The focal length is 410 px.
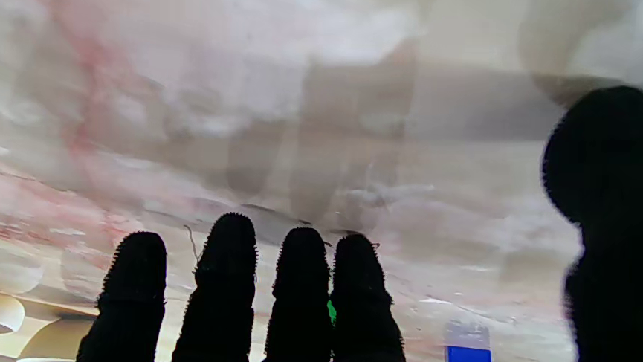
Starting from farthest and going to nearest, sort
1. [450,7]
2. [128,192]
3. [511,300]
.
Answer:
[511,300], [128,192], [450,7]

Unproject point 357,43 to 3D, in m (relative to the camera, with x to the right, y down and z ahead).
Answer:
(0.007, -0.028, 0.085)

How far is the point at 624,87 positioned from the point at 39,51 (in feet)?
0.43

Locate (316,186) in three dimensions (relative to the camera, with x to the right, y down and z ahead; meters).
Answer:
(-0.002, 0.002, 0.137)

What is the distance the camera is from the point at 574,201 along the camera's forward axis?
0.237 feet

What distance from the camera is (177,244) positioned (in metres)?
0.21

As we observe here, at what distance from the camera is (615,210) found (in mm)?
65

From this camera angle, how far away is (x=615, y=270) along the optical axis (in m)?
0.06

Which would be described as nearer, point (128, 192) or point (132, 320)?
point (132, 320)

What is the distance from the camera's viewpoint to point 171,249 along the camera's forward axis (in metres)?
0.21

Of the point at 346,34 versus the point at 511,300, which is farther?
the point at 511,300

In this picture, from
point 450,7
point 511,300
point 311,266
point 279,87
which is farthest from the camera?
point 511,300

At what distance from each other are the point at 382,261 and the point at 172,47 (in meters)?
0.14

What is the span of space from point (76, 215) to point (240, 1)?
16.2 cm

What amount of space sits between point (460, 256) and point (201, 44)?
13.6 cm

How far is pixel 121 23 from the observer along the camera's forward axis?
0.281 feet

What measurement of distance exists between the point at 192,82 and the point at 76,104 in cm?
4.0

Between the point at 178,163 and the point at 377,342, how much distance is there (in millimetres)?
85

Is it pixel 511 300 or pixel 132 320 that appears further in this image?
pixel 511 300

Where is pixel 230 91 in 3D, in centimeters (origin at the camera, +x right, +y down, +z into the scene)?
(-2.3, -2.2, 10.1)

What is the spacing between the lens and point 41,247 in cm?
25.0

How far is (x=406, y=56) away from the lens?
0.285 feet

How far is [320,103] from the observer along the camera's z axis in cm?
10.2
